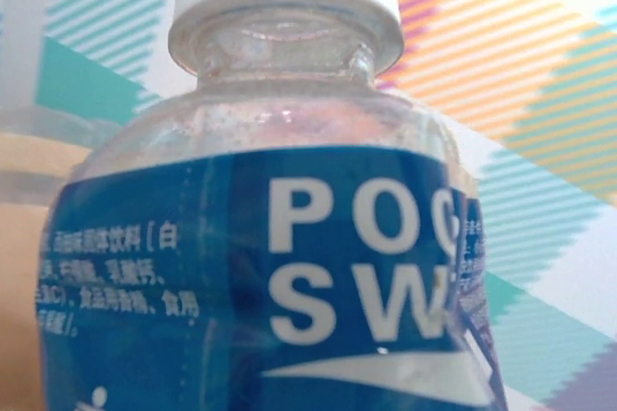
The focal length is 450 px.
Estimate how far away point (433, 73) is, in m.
0.309
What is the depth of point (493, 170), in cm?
32.9
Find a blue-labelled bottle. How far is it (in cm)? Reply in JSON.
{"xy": [260, 365], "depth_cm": 5.2}
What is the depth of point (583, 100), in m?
0.297
